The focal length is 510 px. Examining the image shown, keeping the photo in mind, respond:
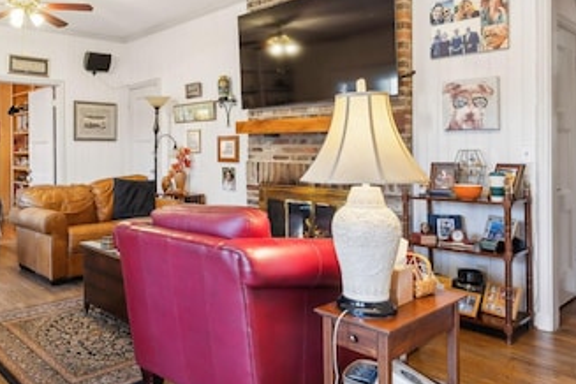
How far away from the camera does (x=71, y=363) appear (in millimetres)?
2699

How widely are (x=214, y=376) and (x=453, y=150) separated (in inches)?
103

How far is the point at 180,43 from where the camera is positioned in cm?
599

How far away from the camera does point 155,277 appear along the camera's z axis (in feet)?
7.17

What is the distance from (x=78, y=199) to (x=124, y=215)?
0.49 meters

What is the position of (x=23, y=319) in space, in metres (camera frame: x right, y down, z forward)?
(-1.81, 0.88, 3.29)

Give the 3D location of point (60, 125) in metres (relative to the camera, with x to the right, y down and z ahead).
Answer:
(-2.93, -0.85, 6.15)

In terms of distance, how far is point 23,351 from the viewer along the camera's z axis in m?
2.81

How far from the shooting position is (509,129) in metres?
3.74

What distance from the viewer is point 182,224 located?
210 cm

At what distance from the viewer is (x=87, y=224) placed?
4.47m

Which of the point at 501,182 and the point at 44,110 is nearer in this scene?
the point at 501,182

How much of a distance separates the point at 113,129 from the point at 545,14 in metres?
5.11

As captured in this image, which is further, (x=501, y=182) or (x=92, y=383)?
(x=501, y=182)

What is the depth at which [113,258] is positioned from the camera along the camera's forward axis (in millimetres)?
3234

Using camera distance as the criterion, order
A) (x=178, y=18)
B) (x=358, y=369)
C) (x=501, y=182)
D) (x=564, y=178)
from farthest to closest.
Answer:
(x=178, y=18), (x=564, y=178), (x=501, y=182), (x=358, y=369)

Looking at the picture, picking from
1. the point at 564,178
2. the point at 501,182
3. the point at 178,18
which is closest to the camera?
the point at 501,182

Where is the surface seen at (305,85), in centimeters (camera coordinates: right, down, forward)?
(13, -94, 454)

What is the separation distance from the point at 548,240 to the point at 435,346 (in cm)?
106

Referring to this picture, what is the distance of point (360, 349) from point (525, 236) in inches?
91.4

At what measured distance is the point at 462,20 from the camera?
385cm

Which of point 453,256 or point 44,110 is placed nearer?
point 453,256

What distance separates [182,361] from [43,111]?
5205mm
